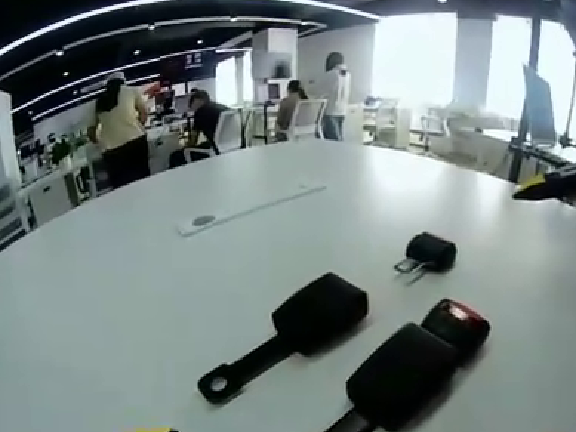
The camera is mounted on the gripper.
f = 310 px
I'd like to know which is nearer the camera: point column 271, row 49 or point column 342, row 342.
point column 342, row 342
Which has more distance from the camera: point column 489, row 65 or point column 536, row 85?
point column 489, row 65
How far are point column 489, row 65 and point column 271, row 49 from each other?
around 370 cm
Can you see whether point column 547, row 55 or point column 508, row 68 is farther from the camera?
point column 508, row 68
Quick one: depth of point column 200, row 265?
around 38 cm
